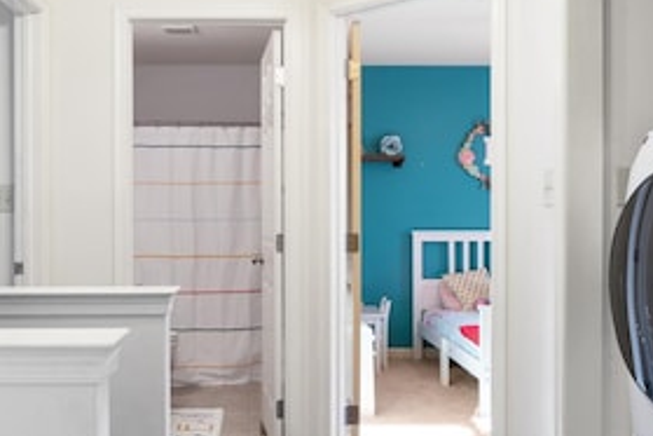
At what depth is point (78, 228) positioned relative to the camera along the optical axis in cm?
323

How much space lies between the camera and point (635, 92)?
237 centimetres

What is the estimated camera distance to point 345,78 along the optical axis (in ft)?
10.9

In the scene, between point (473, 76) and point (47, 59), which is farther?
point (473, 76)

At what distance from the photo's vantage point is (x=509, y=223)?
2.80m

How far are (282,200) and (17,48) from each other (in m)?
1.23

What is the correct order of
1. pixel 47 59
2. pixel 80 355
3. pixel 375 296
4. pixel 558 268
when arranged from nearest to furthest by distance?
pixel 80 355
pixel 558 268
pixel 47 59
pixel 375 296

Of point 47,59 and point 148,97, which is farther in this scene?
point 148,97

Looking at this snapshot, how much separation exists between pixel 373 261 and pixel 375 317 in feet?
2.39

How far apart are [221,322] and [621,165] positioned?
11.0 ft

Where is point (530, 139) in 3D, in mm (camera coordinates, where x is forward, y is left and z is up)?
(2653, -659, 255)

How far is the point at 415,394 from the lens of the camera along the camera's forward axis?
4.87 m

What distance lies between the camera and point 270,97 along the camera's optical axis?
352cm

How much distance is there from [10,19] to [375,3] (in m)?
1.48

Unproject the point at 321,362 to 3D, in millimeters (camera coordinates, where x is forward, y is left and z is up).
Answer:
(3275, 25, -597)

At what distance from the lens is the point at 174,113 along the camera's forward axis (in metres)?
5.75

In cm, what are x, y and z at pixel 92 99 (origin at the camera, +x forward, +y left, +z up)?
(326, 98, 49)

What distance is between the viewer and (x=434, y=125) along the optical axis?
6170 mm

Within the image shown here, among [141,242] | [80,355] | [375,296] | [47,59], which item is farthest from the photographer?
[375,296]

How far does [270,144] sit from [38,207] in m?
1.03

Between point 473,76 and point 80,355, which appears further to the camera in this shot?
point 473,76

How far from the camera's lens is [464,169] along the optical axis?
615 cm

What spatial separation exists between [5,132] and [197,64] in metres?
2.77
